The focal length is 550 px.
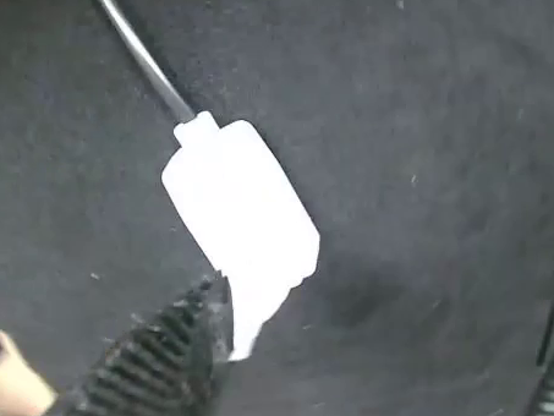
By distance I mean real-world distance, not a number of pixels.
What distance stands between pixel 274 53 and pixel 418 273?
0.290 feet

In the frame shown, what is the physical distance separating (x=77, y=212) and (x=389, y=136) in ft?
0.338

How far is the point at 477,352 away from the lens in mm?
206

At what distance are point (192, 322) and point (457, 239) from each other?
0.107m

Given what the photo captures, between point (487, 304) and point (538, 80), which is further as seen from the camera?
point (487, 304)

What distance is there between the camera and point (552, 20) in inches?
5.90

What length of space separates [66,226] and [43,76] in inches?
1.98

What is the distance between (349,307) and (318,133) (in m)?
0.066

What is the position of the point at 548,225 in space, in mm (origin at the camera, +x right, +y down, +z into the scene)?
(87, 6, 179)

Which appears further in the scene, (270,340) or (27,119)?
(270,340)

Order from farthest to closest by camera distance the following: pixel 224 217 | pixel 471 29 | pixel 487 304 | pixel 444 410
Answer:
pixel 444 410 → pixel 487 304 → pixel 224 217 → pixel 471 29

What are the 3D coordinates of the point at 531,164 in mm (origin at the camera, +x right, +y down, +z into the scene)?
(77, -13, 170)

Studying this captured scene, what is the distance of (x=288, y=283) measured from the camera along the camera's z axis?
19.1 cm

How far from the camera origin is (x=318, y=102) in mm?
163

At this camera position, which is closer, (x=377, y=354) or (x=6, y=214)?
(x=6, y=214)

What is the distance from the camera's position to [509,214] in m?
0.178

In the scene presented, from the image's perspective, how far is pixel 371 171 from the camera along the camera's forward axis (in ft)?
0.566

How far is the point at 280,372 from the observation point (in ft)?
0.699

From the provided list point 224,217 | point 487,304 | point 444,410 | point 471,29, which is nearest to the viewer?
point 471,29

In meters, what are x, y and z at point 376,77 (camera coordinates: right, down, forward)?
(0.028, -0.037, 0.159)

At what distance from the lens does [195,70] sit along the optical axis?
0.160 meters

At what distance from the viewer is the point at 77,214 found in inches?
7.22

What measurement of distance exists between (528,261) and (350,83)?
8.6 cm
